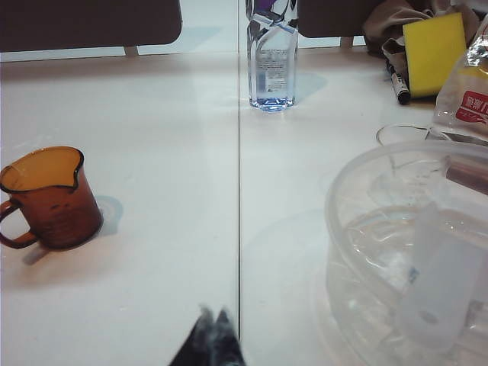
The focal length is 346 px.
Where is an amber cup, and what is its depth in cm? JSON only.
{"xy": [46, 199], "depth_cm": 24.3}
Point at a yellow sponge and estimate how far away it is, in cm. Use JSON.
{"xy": [432, 42], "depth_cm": 44.2}
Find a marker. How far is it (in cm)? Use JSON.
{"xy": [397, 85], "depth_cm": 47.1}
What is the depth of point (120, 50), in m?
0.66
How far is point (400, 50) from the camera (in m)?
0.50
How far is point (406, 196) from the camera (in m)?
0.30
